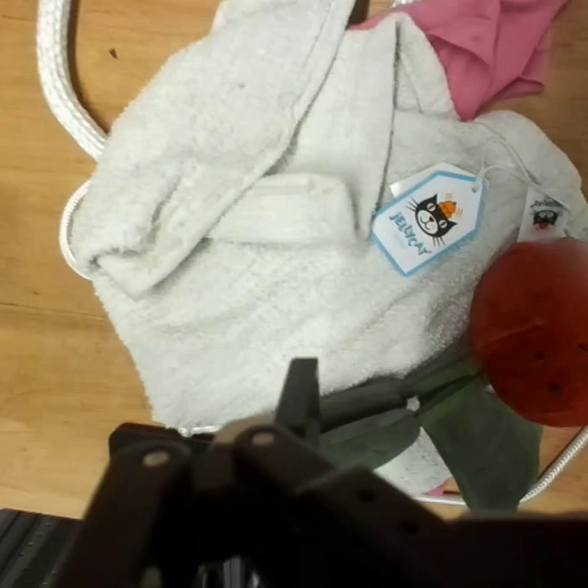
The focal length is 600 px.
How wide is the paper tag at (421, 225), so I know how far to open the claw? Round it. Answer in a sentence.
The true width of the paper tag at (421, 225) is 5 cm.
If I drew a straight line from the paper tag at (421, 225) to the pink cloth at (487, 33), how long would it be? Round it. Answer in a sentence.
The vector from the paper tag at (421, 225) to the pink cloth at (487, 33) has a length of 8 cm.
Could you estimate how far the pink cloth at (487, 33) is from the camera? Round it. Answer in a sentence.
The camera sees the pink cloth at (487, 33) at a depth of 25 cm.
